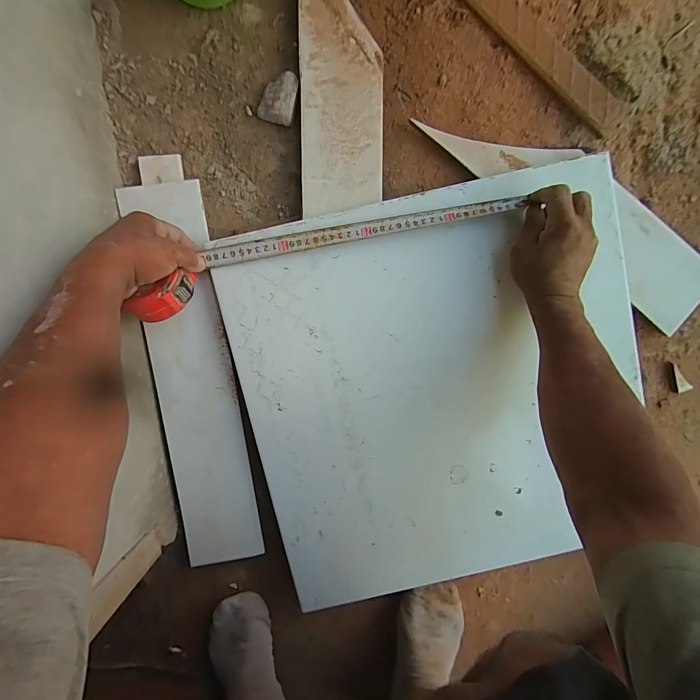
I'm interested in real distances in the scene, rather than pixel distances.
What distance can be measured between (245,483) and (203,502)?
2.40 inches

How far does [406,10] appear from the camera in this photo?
406 millimetres

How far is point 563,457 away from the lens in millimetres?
306

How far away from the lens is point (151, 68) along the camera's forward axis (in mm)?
413

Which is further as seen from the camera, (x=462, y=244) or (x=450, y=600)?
(x=450, y=600)

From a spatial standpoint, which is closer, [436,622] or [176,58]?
[176,58]

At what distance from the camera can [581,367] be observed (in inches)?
12.36

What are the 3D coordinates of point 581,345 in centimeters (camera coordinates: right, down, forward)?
(22.4, -0.4, 32.0)

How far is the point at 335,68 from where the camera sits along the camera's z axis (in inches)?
15.64

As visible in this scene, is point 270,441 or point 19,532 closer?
point 19,532

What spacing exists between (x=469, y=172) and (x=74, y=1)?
495 millimetres

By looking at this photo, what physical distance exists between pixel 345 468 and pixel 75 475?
11.35 inches

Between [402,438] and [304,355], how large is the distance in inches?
6.41

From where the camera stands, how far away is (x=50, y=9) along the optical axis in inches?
13.58

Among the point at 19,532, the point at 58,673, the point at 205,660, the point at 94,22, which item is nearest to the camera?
the point at 58,673

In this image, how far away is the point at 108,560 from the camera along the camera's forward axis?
335 millimetres

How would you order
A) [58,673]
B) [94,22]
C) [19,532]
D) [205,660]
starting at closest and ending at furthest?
[58,673]
[19,532]
[94,22]
[205,660]

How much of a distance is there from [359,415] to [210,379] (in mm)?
198

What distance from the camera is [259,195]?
1.400 feet

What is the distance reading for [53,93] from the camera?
334mm

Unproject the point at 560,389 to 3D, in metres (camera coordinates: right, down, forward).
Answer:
(0.206, 0.038, 0.325)

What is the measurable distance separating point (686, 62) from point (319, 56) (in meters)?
0.460

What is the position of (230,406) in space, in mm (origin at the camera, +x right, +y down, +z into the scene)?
(-157, 74, 435)
